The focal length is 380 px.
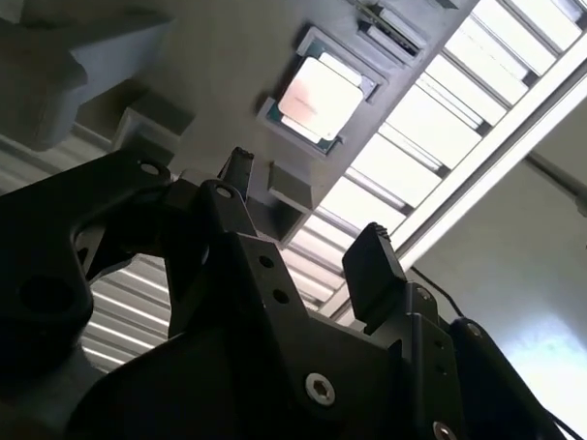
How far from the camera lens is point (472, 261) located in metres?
1.393

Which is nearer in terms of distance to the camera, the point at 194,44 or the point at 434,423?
the point at 434,423

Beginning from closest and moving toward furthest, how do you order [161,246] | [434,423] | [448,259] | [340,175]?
1. [434,423]
2. [161,246]
3. [340,175]
4. [448,259]

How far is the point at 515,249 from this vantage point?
4.464ft

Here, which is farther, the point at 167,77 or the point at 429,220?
the point at 429,220

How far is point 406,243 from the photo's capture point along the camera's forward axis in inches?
12.66

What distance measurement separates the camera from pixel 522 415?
87mm

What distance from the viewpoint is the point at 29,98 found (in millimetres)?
110

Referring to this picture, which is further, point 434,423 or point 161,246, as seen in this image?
point 161,246

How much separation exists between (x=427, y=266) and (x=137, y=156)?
1420mm

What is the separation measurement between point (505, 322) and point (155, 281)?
162.4cm

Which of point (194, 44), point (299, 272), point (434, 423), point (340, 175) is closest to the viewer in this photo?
point (434, 423)

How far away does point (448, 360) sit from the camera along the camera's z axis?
0.291 ft

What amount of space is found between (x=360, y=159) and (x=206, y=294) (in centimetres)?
21.0

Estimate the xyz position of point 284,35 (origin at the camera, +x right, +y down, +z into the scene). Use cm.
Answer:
(-0.5, -11.1, 22.7)

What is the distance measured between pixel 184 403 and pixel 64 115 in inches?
3.94

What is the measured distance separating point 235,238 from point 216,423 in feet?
0.131

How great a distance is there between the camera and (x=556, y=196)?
124.7 cm

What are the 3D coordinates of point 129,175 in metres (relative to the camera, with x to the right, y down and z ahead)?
(-0.041, -0.011, 0.094)

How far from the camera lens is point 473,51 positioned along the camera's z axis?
240 mm

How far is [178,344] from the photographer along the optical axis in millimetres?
70

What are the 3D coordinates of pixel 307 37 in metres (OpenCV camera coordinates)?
(0.008, -0.105, 0.218)

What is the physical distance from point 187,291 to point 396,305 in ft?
0.201
